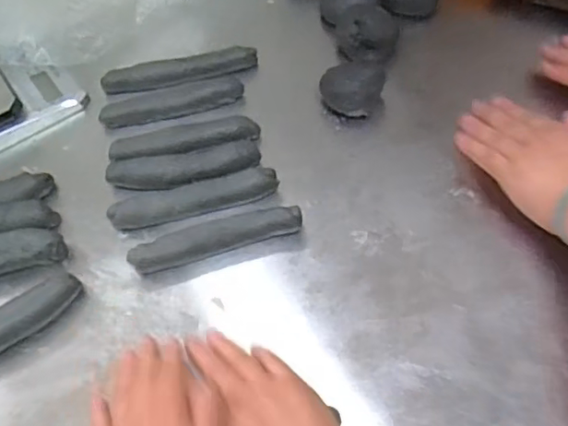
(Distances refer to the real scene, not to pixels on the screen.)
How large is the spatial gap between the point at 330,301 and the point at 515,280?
0.15 m

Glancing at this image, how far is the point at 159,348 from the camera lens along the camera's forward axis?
453 mm

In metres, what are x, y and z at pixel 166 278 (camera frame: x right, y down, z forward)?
(-0.101, 0.056, 0.504)

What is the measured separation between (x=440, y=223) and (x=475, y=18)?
0.30 meters

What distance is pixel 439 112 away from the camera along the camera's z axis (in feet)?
1.99

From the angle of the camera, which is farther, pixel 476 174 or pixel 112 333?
pixel 476 174

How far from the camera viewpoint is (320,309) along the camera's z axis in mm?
484

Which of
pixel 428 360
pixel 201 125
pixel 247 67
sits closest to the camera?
pixel 428 360

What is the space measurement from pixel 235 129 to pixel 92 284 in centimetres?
19.3

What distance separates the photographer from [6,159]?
1.930ft

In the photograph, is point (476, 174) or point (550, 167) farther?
point (476, 174)

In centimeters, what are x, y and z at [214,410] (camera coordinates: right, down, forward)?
(-4.6, 13.1, 38.9)

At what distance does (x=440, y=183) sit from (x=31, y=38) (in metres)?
0.45

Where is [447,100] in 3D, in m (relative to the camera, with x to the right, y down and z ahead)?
(0.172, -0.117, 0.616)

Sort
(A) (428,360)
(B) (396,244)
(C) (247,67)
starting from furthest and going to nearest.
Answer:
(C) (247,67), (B) (396,244), (A) (428,360)

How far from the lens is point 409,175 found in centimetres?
56.3

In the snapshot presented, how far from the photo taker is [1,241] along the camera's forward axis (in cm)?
50.2

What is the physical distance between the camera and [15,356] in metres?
0.47

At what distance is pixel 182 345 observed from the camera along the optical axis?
0.45 m

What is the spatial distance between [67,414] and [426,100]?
0.45 m

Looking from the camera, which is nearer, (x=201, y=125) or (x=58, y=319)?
(x=58, y=319)

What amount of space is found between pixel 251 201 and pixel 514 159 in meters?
0.23

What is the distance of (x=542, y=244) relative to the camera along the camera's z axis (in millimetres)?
497
